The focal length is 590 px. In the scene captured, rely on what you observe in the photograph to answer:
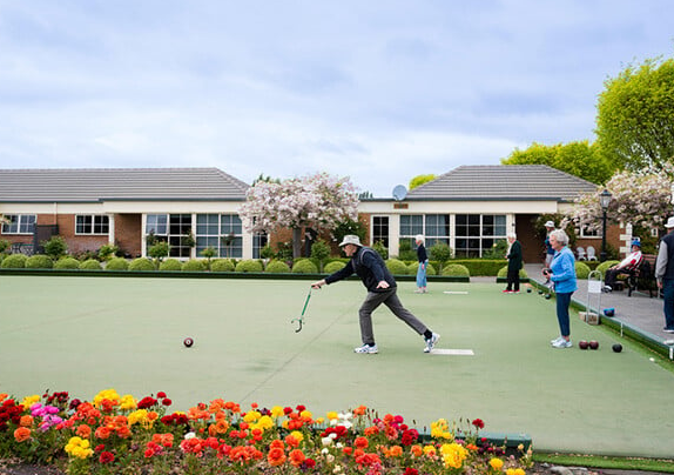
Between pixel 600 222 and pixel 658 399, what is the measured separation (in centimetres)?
2376

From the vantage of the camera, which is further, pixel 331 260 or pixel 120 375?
pixel 331 260

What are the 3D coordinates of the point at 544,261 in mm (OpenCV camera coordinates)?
(11350, 1321, 32292)

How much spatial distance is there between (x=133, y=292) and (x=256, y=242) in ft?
50.6

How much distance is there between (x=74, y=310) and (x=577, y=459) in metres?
11.0

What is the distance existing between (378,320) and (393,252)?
20.2 m

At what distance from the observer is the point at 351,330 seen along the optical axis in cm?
985

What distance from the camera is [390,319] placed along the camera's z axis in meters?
11.5

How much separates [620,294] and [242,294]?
1006 cm

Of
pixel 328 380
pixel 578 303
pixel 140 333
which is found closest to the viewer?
pixel 328 380

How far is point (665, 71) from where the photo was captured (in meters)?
31.0

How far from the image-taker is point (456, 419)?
4.82 meters

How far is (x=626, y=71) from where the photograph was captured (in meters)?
33.3

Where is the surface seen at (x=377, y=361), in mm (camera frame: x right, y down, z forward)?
(502, 1535, 7301)

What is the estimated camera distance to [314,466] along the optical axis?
347 centimetres

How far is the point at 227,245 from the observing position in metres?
32.4

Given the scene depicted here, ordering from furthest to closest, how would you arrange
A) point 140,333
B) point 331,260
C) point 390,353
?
1. point 331,260
2. point 140,333
3. point 390,353

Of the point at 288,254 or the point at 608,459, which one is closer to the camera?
the point at 608,459

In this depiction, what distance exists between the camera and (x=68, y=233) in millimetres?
35786

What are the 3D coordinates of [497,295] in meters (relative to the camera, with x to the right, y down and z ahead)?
(4.47, 1.62, 16.44)

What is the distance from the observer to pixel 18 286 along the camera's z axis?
61.3 feet

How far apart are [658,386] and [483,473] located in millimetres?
3475
